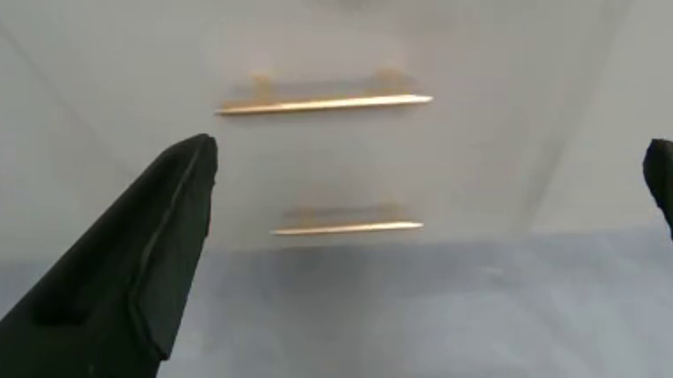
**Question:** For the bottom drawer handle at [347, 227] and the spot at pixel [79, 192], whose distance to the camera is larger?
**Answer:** The bottom drawer handle at [347, 227] is the farther one.

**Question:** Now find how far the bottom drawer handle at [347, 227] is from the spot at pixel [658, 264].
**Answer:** That's roughly 17.2 inches.

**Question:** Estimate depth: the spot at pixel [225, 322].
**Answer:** Maybe 31.7 inches.

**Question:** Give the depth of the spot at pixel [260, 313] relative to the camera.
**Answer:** It's roughly 31.6 inches from the lens.

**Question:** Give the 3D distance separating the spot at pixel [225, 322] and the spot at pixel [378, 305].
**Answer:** Approximately 8.2 inches.

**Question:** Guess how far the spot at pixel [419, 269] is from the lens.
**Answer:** Its depth is about 31.4 inches.

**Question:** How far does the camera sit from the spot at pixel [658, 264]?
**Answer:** 29.9 inches, roughly.

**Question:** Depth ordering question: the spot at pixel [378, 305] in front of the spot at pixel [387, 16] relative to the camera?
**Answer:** No.

